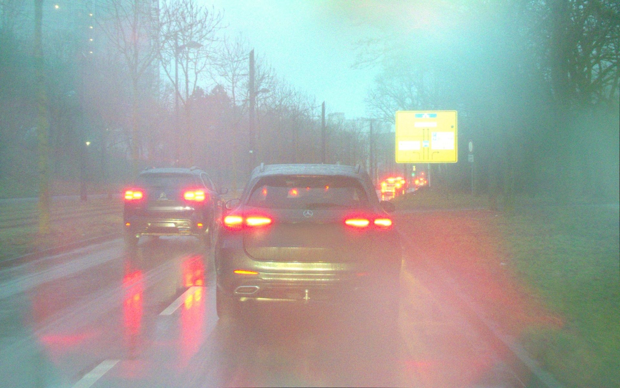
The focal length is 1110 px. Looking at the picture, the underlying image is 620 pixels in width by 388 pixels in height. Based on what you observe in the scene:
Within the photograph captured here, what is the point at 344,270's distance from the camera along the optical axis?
10.1m

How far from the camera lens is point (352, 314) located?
1005 cm

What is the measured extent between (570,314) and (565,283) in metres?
2.89

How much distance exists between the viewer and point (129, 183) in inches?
868

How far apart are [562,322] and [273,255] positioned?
2.74 metres

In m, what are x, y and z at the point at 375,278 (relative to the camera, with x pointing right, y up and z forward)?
(0.61, -0.80, 10.07)

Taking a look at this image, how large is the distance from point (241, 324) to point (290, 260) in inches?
28.9

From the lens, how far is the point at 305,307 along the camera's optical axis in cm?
1012

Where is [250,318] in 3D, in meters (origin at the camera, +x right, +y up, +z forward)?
(-0.53, -1.17, 10.07)

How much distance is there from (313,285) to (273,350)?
689 mm

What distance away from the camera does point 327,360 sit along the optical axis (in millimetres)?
10146

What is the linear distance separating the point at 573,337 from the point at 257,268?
2.88m

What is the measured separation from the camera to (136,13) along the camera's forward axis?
3345 cm

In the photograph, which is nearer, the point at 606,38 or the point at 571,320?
the point at 571,320

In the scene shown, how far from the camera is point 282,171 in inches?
399

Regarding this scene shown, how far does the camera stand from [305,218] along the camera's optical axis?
33.4ft

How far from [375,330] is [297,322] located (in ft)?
2.33

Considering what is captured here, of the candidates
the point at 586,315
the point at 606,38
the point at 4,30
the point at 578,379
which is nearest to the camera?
the point at 578,379

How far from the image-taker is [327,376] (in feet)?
32.8

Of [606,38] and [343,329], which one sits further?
[606,38]

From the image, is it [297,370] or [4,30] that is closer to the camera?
[297,370]

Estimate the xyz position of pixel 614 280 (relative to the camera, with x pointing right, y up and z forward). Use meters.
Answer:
(4.02, -1.18, 14.51)

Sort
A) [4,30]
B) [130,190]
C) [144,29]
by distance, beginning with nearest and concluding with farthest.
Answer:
[130,190] → [144,29] → [4,30]
